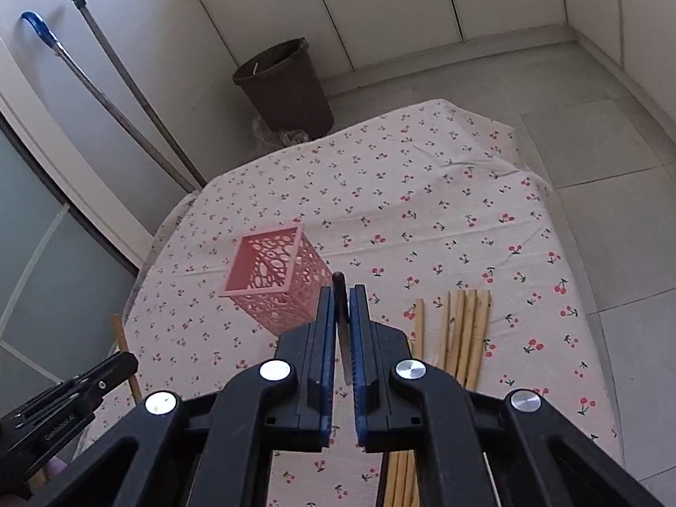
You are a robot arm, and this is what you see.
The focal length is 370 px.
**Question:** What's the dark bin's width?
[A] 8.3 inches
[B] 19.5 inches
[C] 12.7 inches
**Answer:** [A] 8.3 inches

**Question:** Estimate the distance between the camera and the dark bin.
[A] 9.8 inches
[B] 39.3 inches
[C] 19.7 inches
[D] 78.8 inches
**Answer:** [B] 39.3 inches

